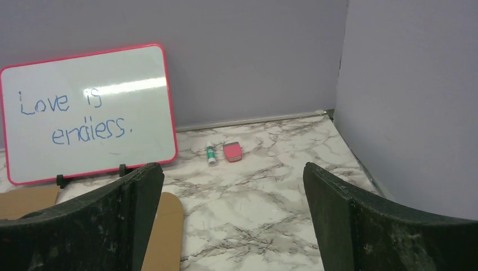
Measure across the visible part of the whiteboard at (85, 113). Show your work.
Actual size: about 29.3 cm
Endpoints: (77, 56), (95, 172)
Size in pixels = sqrt((95 - 77)^2 + (172 - 56)^2) = 117 px
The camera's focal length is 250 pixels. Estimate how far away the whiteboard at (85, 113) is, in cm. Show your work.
Distance from the camera = focal length * actual size / size in pixels = 250 * 29.3 / 117 = 62.6 cm
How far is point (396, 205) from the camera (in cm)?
8.2
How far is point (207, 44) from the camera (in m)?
0.63
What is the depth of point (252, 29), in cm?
61.6
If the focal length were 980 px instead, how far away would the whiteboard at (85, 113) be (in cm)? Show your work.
Distance from the camera = focal length * actual size / size in pixels = 980 * 29.3 / 117 = 245.4 cm
